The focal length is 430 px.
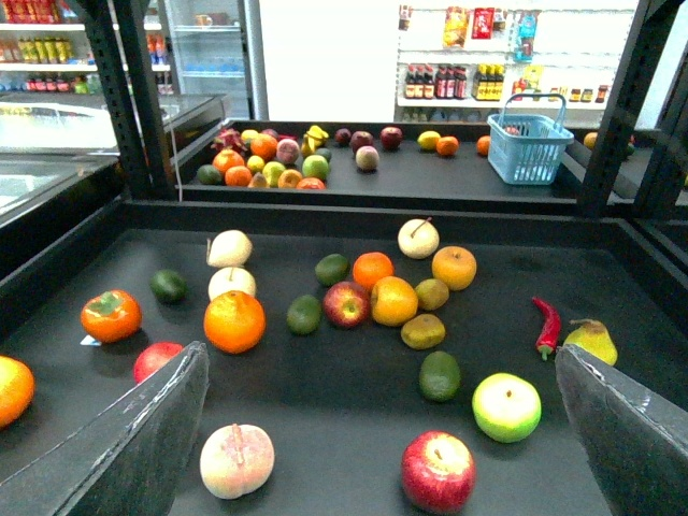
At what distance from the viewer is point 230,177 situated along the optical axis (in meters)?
1.31

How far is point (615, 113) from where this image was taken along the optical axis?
896mm

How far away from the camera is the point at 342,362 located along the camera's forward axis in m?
0.68

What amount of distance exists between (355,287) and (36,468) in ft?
2.29

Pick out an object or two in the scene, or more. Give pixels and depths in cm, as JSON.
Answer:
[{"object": "shelf", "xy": [324, 420], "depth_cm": 58.7}, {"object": "lemon", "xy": [430, 141], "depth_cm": 164.9}]

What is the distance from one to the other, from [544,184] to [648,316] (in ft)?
2.25

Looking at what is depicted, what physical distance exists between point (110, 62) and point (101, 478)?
3.620 feet

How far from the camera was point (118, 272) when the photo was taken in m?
0.91

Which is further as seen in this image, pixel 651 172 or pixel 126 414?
pixel 651 172

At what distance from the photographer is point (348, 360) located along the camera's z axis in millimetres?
685

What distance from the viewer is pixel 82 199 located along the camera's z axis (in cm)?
101.5

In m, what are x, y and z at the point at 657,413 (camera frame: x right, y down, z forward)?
(0.055, 0.027, 0.075)

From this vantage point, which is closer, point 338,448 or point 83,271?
point 338,448

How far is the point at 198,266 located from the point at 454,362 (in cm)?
58.4

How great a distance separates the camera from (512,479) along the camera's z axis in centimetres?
50.9

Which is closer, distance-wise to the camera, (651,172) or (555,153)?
(651,172)

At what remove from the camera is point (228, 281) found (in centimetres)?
76.9

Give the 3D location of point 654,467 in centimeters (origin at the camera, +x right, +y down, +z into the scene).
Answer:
(5.3, 3.5, 7.3)
